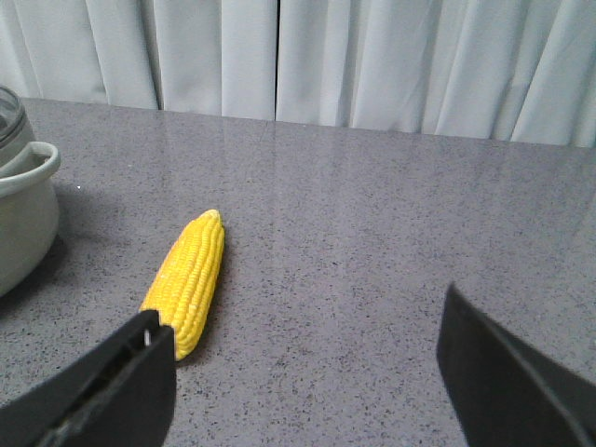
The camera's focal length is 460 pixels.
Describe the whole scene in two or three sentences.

A yellow corn cob lies on a speckled grey surface, with part of a light grey pot-like container at the left edge. Pale curtain-like fabric hangs behind the surface. Two dark, blurry gripper fingers reach in from the bottom corners.

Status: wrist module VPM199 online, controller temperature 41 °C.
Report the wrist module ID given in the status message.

VPM199

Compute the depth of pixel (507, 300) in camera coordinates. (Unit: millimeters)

439 millimetres

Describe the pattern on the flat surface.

Fine speckles on grey

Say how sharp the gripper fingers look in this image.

The gripper fingers are dark and blurry.

